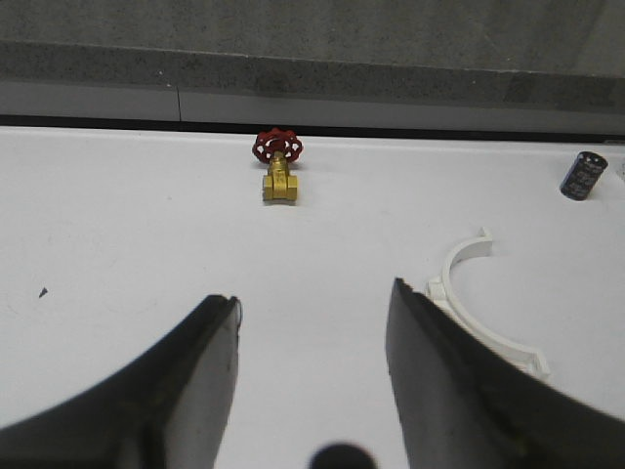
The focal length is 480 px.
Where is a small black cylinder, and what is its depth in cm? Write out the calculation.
Position in the image: (589, 165)
Edge pixels: (568, 197), (596, 155)
Apparent span = √((596 - 568)² + (197 - 155)²) = 50 px
Real span ≈ 5.2 cm
Depth = focal length · real span / apparent span = 480 · 5.2 / 50 = 49.9 cm
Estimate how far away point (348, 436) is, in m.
0.32
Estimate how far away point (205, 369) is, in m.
0.09
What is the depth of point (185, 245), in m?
0.42
